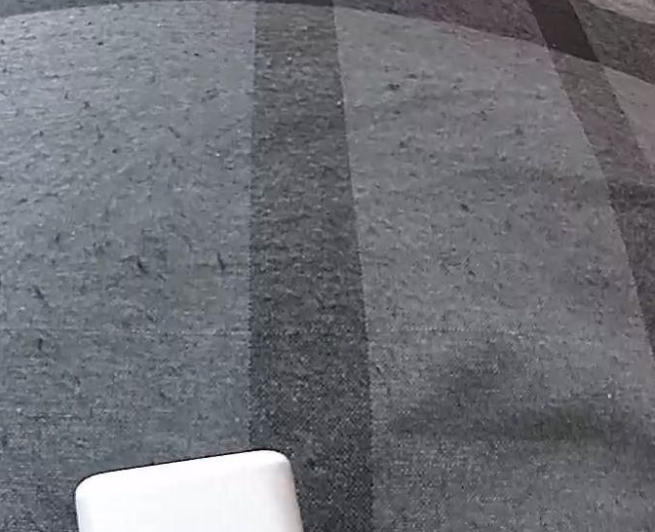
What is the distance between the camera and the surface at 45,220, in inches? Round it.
about 6 in
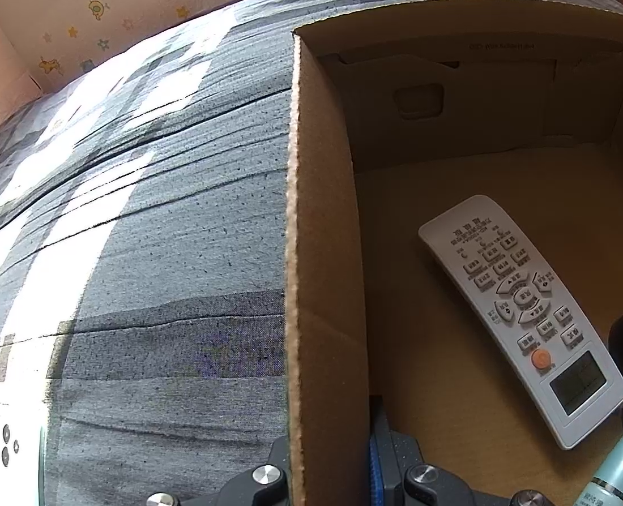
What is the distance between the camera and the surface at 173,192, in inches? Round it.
about 12 in
